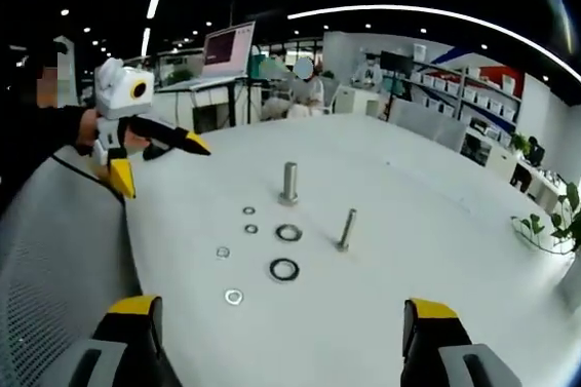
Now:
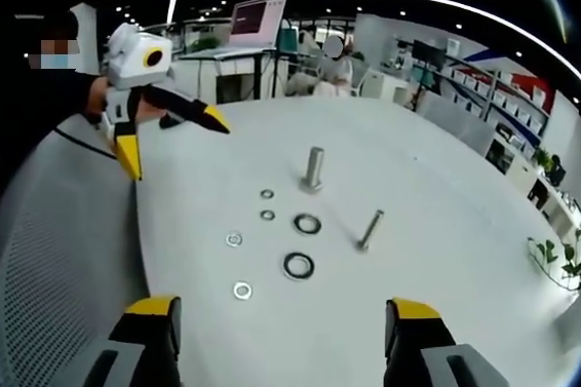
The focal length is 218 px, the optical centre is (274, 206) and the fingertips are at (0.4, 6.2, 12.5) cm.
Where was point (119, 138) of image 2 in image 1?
[113, 161]
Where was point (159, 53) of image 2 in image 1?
[143, 85]
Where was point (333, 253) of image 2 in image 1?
[315, 256]
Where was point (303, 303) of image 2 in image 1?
[290, 304]
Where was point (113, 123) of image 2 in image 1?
[106, 149]
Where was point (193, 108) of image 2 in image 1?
[176, 135]
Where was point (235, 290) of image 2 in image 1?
[226, 296]
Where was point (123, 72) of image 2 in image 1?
[112, 103]
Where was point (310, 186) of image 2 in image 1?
[288, 199]
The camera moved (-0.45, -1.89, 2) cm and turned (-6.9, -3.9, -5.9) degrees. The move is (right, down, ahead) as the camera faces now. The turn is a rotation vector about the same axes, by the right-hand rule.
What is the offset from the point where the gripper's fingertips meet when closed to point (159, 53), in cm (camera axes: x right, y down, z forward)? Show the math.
In image 1: (143, 85)
Lens distortion: too large to triangulate
Estimated depth ≈ 17.1 cm
Right of the camera ≈ -12.7 cm
Down from the camera ≈ -16.8 cm
From the fingertips = (right, down, depth) - fingertips = (-12.7, -16.8, 17.1) - (0.4, 6.2, 12.5) = (-13.1, -23.0, 4.6) cm
Between the fingers? no
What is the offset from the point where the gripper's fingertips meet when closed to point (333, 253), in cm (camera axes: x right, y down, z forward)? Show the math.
In image 1: (315, 256)
Lens distortion: small
Without the rotation = (315, 256) rotated by (6.9, 3.9, 5.9) degrees = (326, 234)
Disparity in y = 234 - 253 = -19 px
Pixels from centre = 234 - 206 = 28 px
Depth = (focal length · move down - pixels from centre · move ahead) / disparity = (218 · (-1.89) - 28 · 2) / (-19) = (-412.02 - 56) / (-19) = -468.02 / (-19) = 24.6 cm
Right of the camera ≈ 6.8 cm
Down from the camera ≈ 5.5 cm
From the fingertips = (right, down, depth) - fingertips = (6.8, 5.5, 24.6) - (0.4, 6.2, 12.5) = (6.4, -0.7, 12.1) cm
Between the fingers? no
